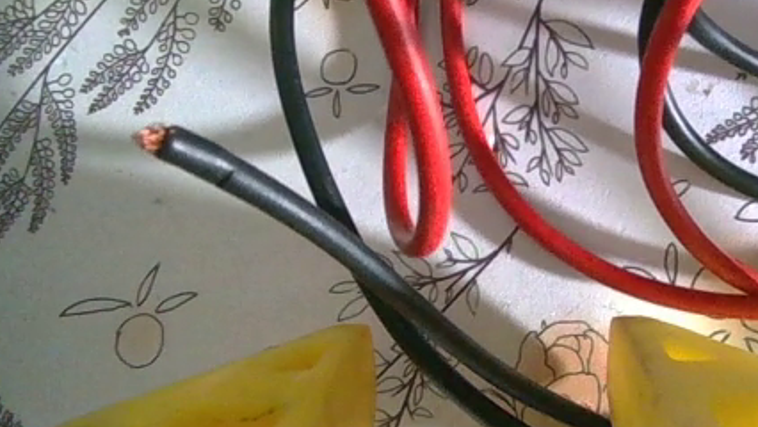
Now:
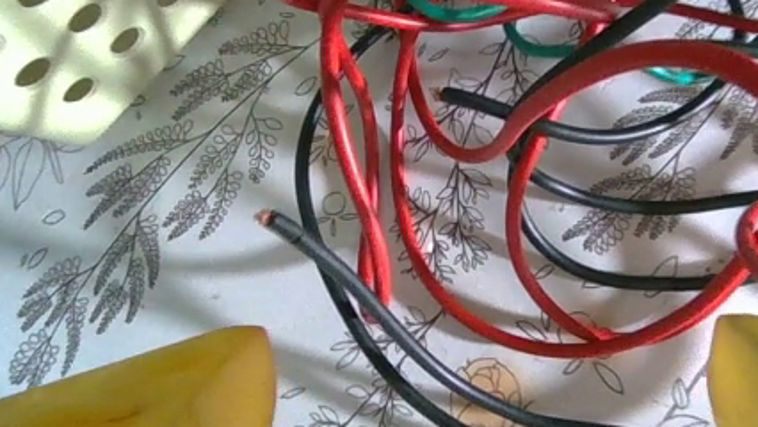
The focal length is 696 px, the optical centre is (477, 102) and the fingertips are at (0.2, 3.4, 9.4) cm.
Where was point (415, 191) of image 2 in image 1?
[469, 51]
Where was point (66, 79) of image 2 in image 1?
out of view
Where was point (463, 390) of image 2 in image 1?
[520, 382]
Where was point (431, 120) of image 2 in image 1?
out of view
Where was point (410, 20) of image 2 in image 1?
out of view
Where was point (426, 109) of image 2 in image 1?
out of view
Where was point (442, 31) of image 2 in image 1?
out of view
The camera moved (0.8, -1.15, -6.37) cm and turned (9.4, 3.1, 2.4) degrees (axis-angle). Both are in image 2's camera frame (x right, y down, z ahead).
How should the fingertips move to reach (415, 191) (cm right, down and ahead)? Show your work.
Match in image 1: (469, 51)
Lens distortion: small
With the camera's turn undone = (469, 51) rotated by (-9.4, -3.1, -2.4) degrees = (431, 167)
Disparity in y = 167 - 191 = -24 px
Pixels from centre = 167 - 102 = 65 px
Depth = (focal length × move down - pixels from centre × move ahead) / disparity = (696 × (-1.15) - 65 × (-6.37)) / (-24) = (-800.4 - (-414.05)) / (-24) = -386.35 / (-24) = 16.1 cm
Right of the camera = (x - centre x) × depth / focal length = (415 - 477) × 16.1 / 696 = -1.4 cm
Down from the camera = (y - centre y) × depth / focal length = (191 - 102) × 16.1 / 696 = 2.1 cm
Offset = (right, down, depth) - fingertips = (-1.4, 2.1, 16.1) - (0.2, 3.4, 9.4) = (-1.6, -1.3, 6.7) cm
Between the fingers? no
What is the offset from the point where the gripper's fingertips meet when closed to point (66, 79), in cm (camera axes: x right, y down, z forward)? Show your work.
Match in image 1: out of view, so can't triangulate
Depth ≈ 14.7 cm
Right of the camera = (x - centre x) × depth / focal length = (66 - 477) × 14.7 / 696 = -8.7 cm
Down from the camera = (y - centre y) × depth / focal length = (79 - 102) × 14.7 / 696 = -0.5 cm
Offset = (right, down, depth) - fingertips = (-8.7, -0.5, 14.7) - (0.2, 3.4, 9.4) = (-8.9, -3.9, 5.3) cm
Between the fingers? no
